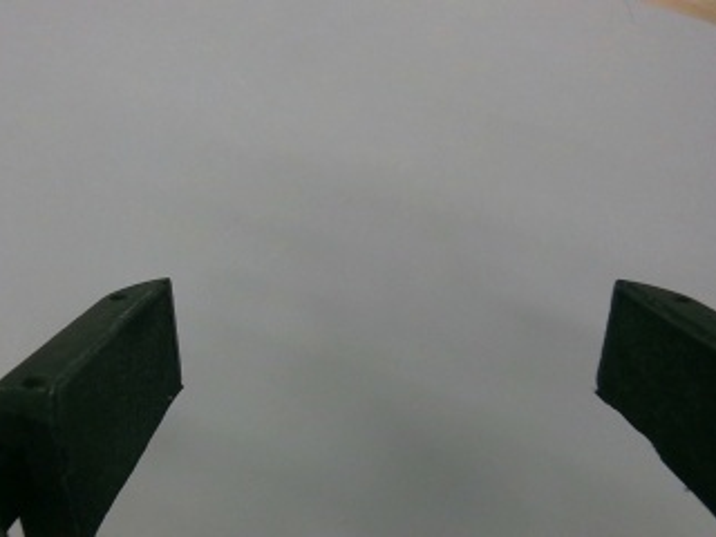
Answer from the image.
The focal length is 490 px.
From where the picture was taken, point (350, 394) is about 14 centimeters away.
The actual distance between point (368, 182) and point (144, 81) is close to 10 centimeters.
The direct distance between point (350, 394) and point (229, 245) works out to 6 centimeters.
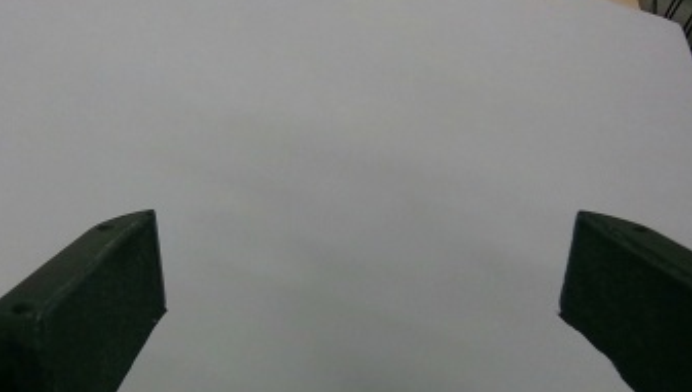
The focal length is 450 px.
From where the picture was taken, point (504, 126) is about 22 centimeters away.
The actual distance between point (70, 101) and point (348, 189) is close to 12 centimeters.
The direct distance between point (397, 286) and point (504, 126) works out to 11 centimeters.
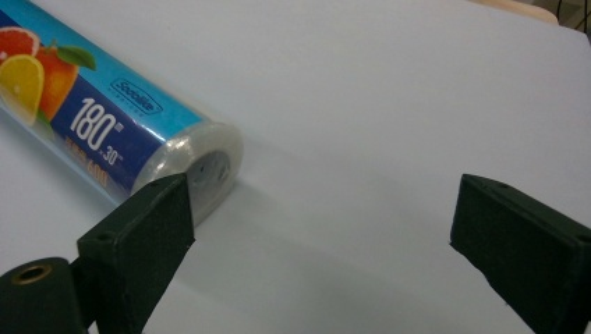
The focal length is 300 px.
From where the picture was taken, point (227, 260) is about 14 centimeters away.
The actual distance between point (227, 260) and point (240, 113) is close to 10 centimeters.
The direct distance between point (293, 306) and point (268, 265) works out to 2 centimeters.
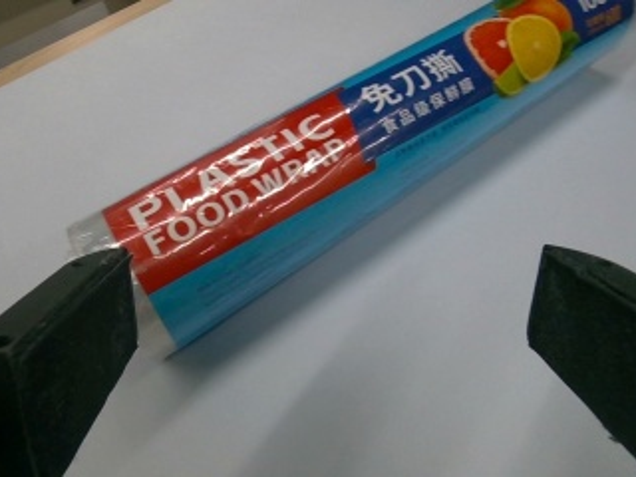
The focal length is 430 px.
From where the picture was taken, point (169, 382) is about 16 centimeters away.
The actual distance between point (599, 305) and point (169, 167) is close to 22 centimeters.
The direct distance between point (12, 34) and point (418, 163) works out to 138 centimeters.
